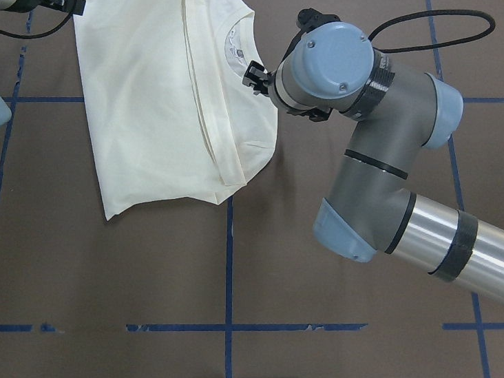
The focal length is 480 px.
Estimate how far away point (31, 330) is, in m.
0.75
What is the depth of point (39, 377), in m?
0.73
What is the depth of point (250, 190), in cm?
83.3
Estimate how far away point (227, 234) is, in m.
0.81
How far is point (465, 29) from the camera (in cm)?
95.5
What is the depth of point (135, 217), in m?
0.82
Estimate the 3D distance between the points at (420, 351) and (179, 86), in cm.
60.5
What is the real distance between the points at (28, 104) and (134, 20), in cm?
25.6
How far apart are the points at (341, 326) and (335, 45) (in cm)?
47.2
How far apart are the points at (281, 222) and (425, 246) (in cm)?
33.2
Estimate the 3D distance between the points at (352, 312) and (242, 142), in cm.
34.0
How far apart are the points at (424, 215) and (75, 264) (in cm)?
55.5
